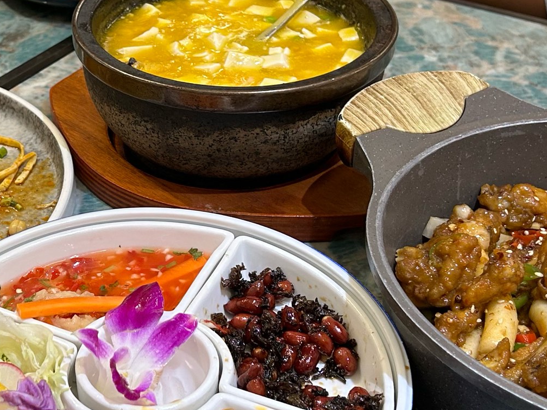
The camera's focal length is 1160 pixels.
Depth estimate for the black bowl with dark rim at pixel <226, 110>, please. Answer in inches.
24.5 in
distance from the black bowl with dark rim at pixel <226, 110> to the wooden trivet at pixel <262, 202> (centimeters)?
7.6 cm
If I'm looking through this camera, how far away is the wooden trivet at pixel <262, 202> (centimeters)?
67.2 cm
